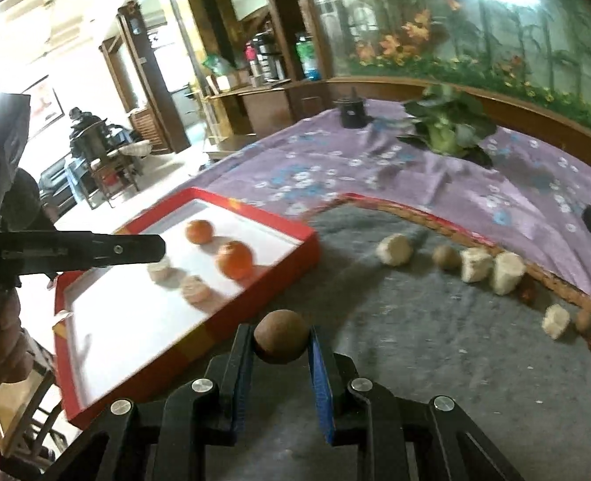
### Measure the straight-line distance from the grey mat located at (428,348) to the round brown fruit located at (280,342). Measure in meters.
0.124 m.

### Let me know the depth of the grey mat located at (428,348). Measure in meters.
0.166 m.

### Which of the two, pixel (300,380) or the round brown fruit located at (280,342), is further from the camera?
Pixel (300,380).

